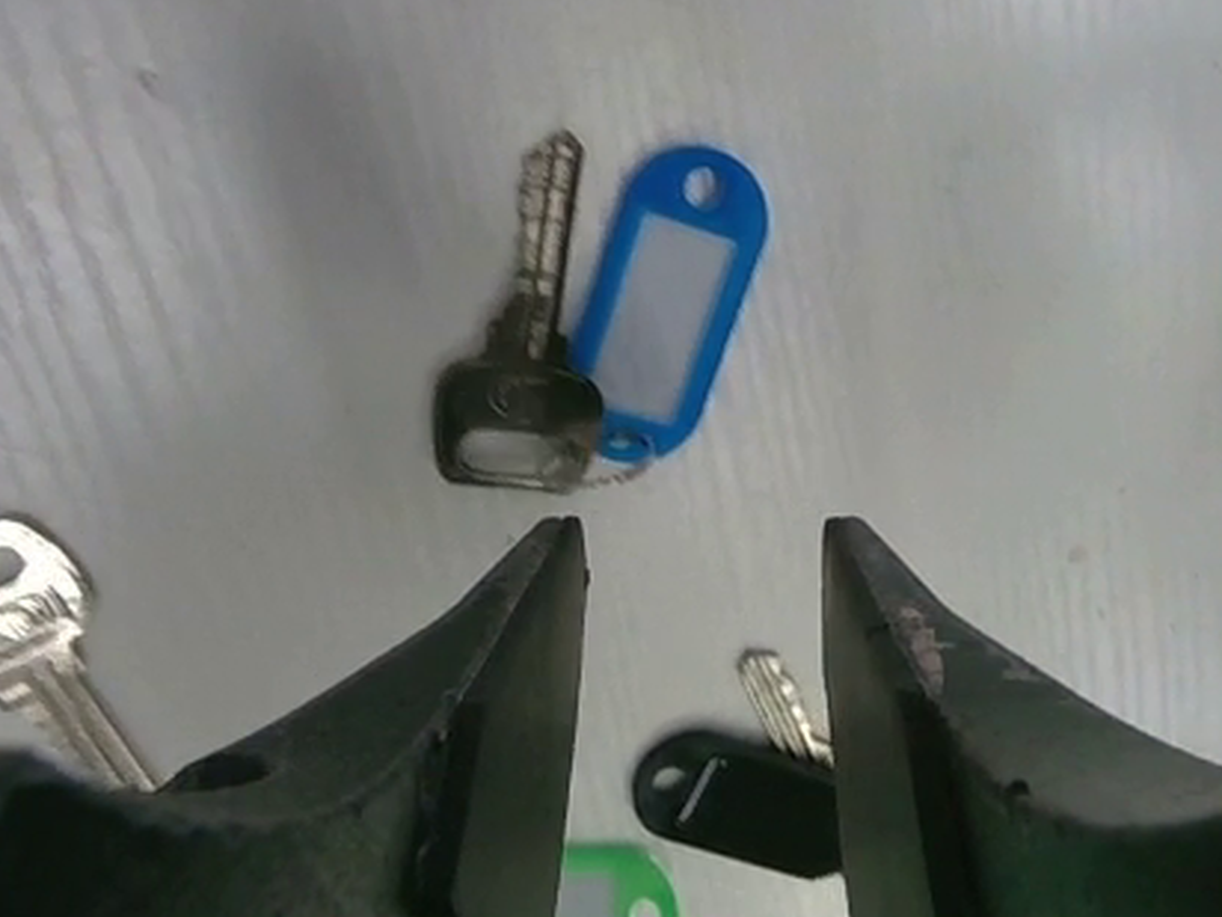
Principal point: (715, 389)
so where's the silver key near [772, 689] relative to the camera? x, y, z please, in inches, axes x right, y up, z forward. (0.4, -2.1, 8.0)
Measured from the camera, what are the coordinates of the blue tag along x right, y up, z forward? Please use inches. (-0.2, 0.9, 6.7)
